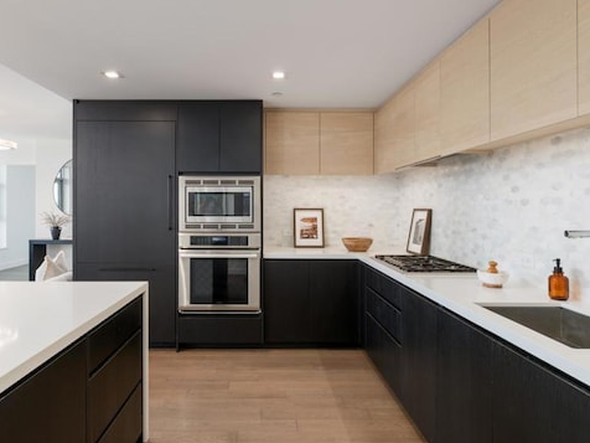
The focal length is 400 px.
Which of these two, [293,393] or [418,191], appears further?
[418,191]

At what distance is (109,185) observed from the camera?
3.76m

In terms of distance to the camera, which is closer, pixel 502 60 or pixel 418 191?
pixel 502 60

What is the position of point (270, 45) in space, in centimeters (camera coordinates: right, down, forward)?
(-15, -110, 248)

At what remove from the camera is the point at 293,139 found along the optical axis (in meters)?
4.07

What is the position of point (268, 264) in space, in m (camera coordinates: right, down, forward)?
(-0.25, 0.41, 3.80)

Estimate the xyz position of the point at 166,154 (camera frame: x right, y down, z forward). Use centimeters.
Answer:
(-121, -63, 376)

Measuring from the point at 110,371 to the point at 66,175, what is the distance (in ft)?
21.5

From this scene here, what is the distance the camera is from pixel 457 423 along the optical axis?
1.81 m

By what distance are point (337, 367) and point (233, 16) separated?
2.73 m

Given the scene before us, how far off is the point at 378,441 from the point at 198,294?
210 centimetres

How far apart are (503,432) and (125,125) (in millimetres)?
3680

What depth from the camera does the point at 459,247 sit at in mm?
3041

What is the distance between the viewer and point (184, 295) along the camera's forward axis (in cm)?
377

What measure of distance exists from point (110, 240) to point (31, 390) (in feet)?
9.24

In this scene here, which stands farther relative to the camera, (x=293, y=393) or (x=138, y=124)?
(x=138, y=124)

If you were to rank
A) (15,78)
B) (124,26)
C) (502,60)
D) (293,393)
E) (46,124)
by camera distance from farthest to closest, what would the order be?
(46,124), (15,78), (293,393), (124,26), (502,60)

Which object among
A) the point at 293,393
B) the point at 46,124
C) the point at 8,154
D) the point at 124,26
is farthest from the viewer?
the point at 8,154

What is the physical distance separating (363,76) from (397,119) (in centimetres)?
55

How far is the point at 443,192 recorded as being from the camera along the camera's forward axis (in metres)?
3.32

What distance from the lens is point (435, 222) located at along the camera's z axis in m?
3.49

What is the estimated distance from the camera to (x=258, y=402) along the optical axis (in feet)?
9.13

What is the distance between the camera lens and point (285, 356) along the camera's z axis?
365cm
